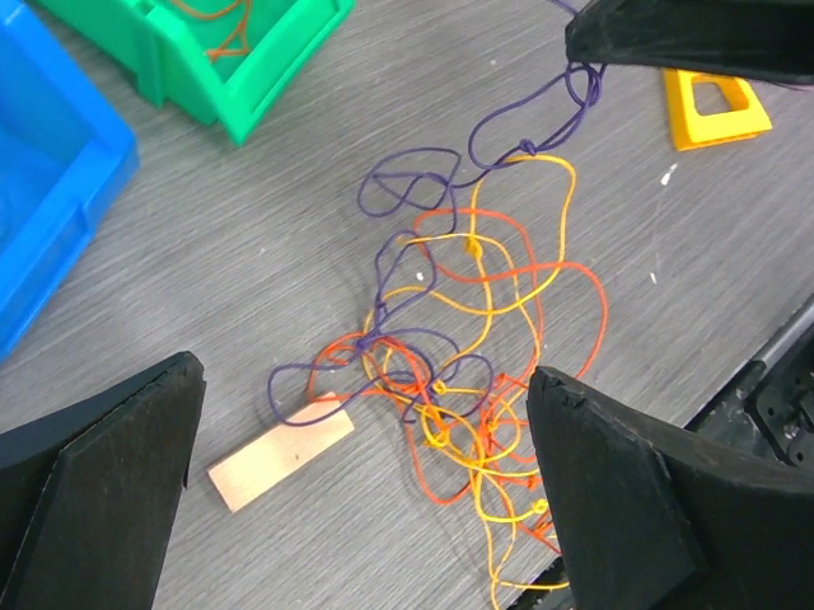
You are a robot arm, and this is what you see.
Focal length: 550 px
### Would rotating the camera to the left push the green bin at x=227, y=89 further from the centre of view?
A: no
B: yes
A

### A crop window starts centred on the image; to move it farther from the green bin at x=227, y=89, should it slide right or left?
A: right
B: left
A

